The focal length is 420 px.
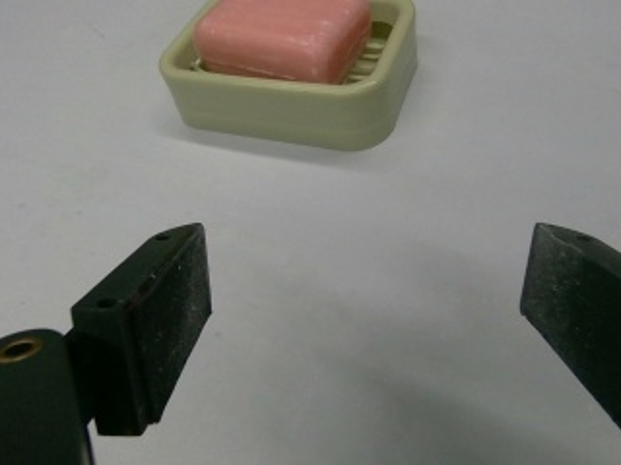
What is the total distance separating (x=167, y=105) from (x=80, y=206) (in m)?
0.08

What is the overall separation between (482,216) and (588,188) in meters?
0.05

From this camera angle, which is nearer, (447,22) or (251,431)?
(251,431)

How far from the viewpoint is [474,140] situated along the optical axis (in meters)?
0.19

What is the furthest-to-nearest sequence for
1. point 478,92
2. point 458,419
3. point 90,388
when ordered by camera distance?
point 478,92
point 458,419
point 90,388

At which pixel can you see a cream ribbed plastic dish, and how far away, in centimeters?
(309, 107), 19.1 centimeters

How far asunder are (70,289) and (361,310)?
129 mm

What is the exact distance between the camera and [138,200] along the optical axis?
0.696 feet

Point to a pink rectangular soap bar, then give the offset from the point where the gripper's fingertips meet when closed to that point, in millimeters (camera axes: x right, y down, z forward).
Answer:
(284, 35), offset (-26, -98, 79)

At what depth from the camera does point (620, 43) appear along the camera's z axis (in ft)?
0.70

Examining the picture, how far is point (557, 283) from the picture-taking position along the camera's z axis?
3.40 inches

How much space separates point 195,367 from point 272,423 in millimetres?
37

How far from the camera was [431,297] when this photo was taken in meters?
0.16

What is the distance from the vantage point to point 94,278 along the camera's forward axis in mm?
191

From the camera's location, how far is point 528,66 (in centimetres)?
21.4

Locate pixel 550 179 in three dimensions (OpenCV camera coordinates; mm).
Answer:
(102, -23, 174)

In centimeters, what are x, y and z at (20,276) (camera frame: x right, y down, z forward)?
(-13.4, 2.0, 20.0)

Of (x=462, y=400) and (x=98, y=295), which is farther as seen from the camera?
(x=462, y=400)

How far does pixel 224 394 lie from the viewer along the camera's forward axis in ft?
0.50
